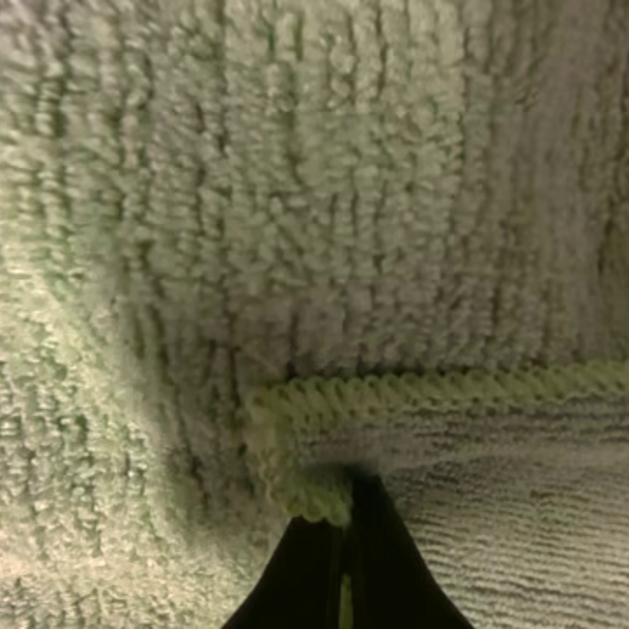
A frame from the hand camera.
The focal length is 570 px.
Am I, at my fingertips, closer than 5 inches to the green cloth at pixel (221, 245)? yes
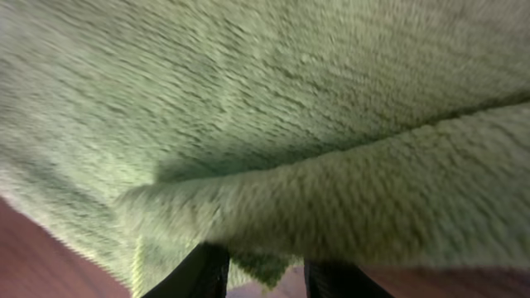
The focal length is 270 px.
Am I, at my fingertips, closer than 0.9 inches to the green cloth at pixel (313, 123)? no
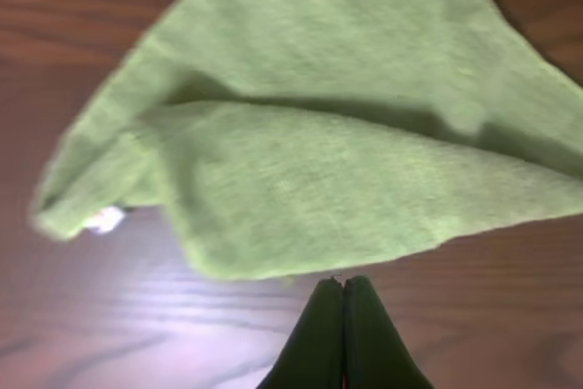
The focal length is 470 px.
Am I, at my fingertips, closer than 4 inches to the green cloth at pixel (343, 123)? no
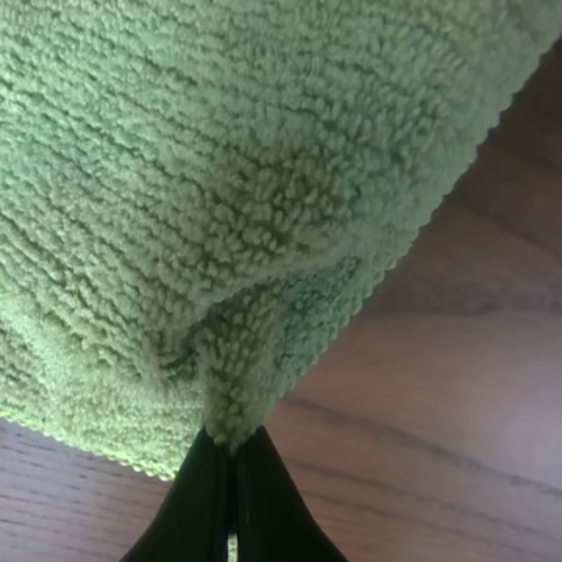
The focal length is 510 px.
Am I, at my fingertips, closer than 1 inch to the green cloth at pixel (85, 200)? no
